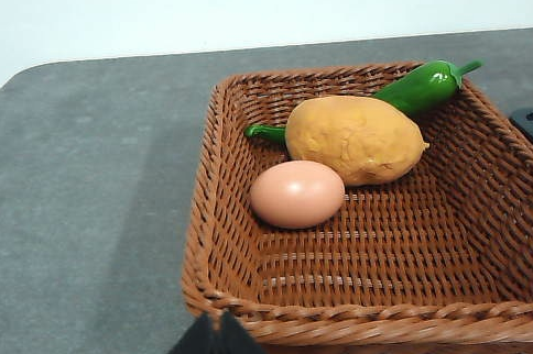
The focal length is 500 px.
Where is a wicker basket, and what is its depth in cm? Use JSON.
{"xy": [432, 275], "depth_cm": 28.5}
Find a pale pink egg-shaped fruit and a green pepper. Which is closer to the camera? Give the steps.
Pale pink egg-shaped fruit: at (294, 195), depth ≈ 30.4 cm
Green pepper: at (430, 85), depth ≈ 36.6 cm
Compare the depths: 30.4 < 36.6
Answer: pale pink egg-shaped fruit
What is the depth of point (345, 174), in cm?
33.7
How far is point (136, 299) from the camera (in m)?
0.299
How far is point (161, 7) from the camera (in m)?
0.677
